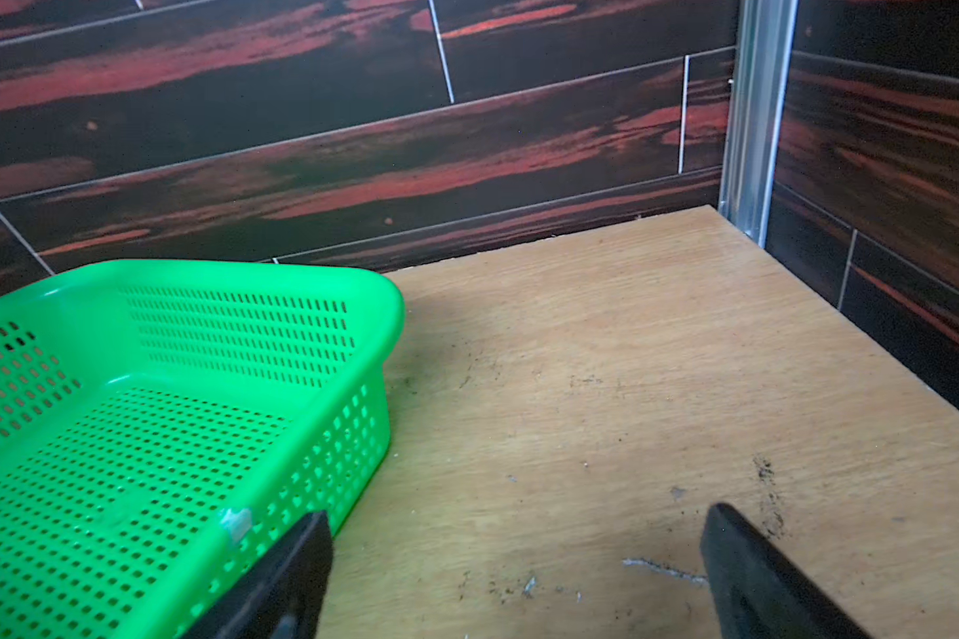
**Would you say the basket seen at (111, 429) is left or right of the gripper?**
left

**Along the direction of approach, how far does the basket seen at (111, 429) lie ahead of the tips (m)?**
0.193 meters

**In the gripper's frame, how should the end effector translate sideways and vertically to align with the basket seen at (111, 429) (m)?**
0.311 meters left; 0.162 meters down

